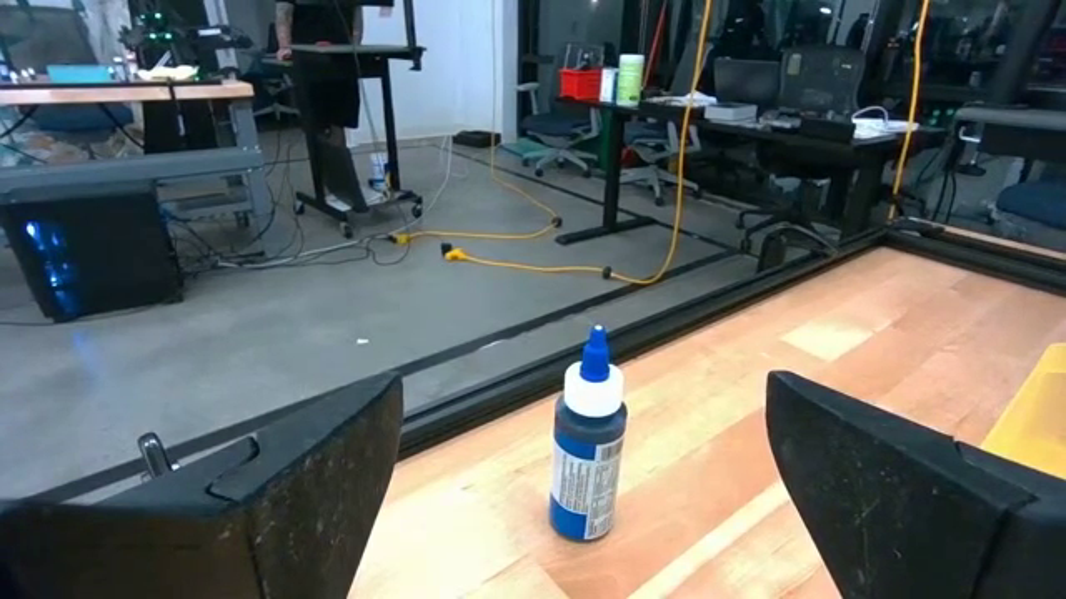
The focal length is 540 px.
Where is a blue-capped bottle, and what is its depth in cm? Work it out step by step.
Pixel: (590, 408)
Opposite edges: (555, 429), (622, 437)
Apparent span = √((622 - 555)² + (437 - 429)²) = 67 px
Real span ≈ 3.1 cm
Depth = focal length × real span / apparent span = 540 × 3.1 / 67 = 25.0 cm
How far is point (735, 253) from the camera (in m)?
2.90
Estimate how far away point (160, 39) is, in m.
2.39
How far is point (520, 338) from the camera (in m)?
2.04
